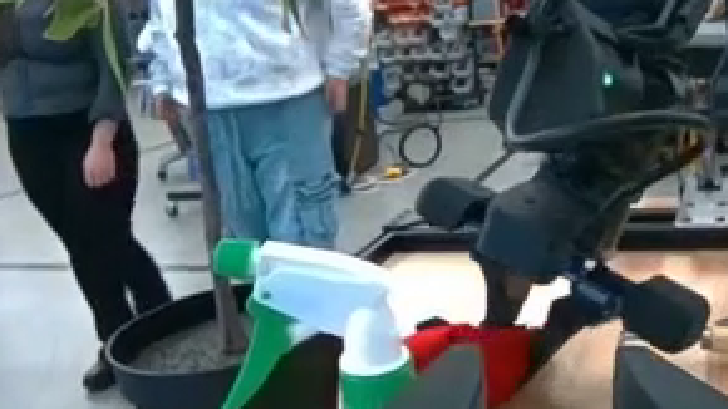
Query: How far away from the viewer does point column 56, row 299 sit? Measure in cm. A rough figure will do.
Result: 312 centimetres from the camera.
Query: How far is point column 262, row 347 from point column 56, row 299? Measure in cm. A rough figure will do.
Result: Approximately 297 centimetres.
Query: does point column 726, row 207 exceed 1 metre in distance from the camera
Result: no
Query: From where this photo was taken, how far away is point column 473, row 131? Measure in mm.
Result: I'd estimate 3774 millimetres.
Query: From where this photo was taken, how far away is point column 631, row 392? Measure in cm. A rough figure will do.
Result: It's roughly 9 centimetres from the lens.
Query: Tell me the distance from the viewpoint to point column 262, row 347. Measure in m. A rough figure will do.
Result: 0.36 metres or so.
